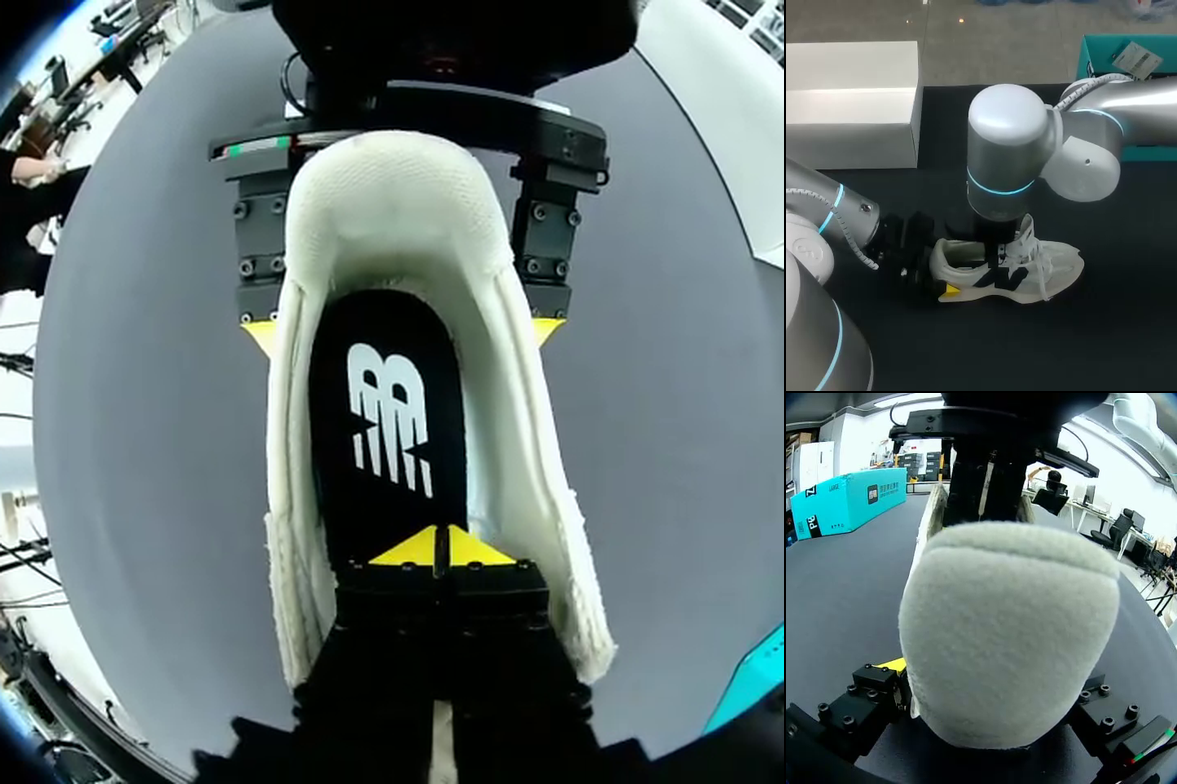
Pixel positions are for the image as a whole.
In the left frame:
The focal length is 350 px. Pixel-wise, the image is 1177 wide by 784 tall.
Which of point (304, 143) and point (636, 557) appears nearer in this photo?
point (304, 143)

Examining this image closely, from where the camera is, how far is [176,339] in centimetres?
17.9

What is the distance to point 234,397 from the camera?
0.565 feet

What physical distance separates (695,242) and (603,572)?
0.240 meters

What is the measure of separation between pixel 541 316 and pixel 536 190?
4.7cm

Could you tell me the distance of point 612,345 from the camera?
15.9 cm

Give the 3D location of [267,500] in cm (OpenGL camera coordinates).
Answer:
(-6.7, -5.6, -16.6)

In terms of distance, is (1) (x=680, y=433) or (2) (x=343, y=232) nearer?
(2) (x=343, y=232)

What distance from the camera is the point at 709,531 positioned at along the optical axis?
0.468 ft

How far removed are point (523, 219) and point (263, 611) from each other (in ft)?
0.762

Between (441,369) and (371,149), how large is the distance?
0.085 m

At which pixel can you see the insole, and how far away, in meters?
(386, 423), 0.123 meters

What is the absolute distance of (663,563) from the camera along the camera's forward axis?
14.5 centimetres

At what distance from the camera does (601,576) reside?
0.489 ft

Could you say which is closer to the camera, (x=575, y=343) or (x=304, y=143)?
(x=304, y=143)

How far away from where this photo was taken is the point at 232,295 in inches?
6.99

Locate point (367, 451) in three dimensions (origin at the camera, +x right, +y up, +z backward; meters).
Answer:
(-0.009, -0.021, -0.123)

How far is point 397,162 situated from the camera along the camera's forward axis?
5.3 cm
